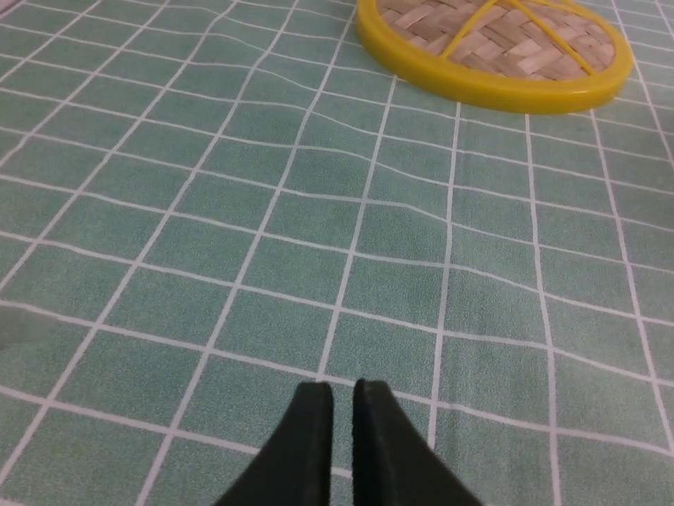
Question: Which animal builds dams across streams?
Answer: The beaver

Question: Could you estimate how far the spot at [655, 138] is from the camera?
Answer: 448 mm

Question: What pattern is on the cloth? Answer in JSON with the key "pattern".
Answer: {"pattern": "grid of pale lines"}

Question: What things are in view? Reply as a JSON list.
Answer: ["checked cloth", "round woven item with a rim", "gripper fingers"]

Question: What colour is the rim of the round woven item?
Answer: The rim is yellow.

